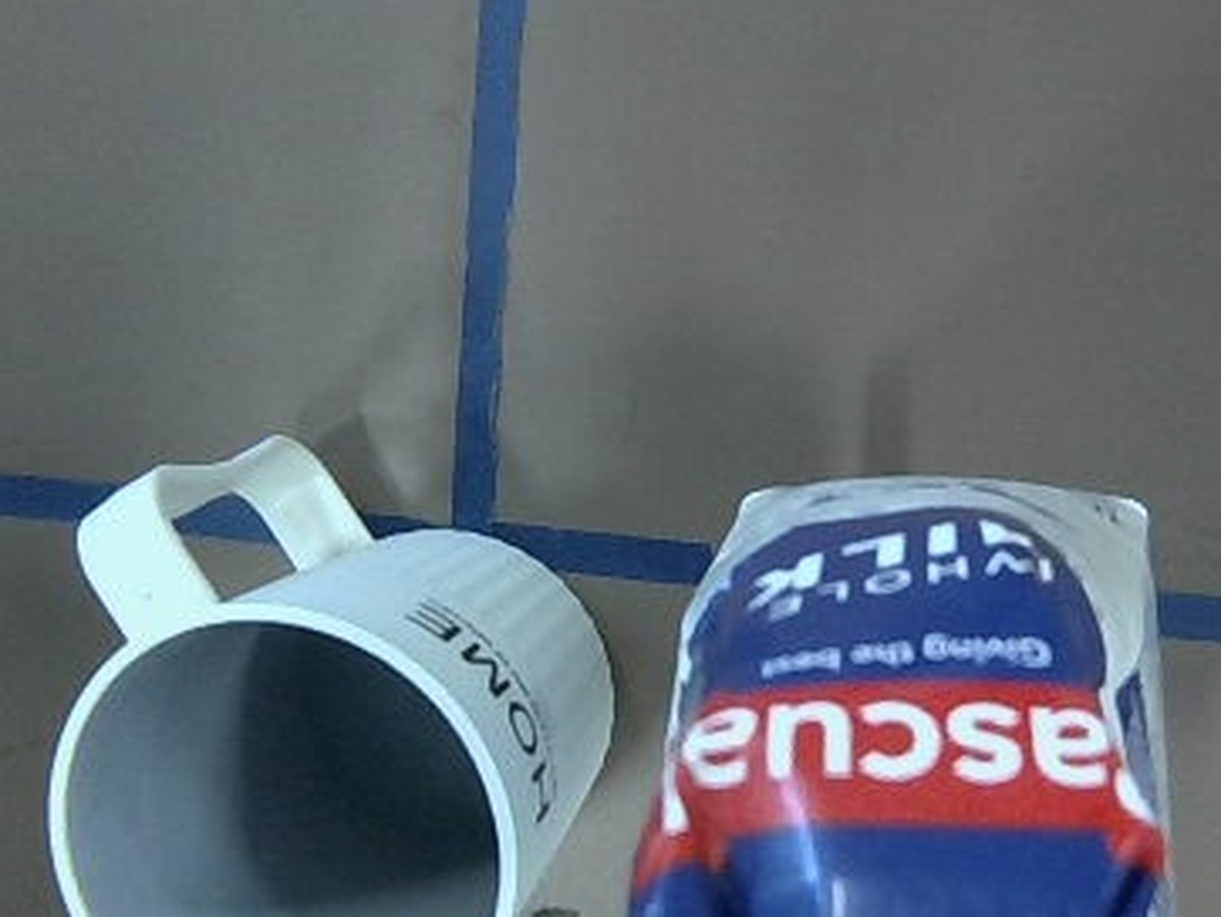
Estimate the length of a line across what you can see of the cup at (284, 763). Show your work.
Real size ≈ 8.2 cm
Opposite edges: (96, 671), (535, 887)
Apparent size = sqrt((535 - 96)^2 + (887 - 671)^2) = 489 px
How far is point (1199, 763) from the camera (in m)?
0.34
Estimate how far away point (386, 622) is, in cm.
26.6
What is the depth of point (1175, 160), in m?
0.32
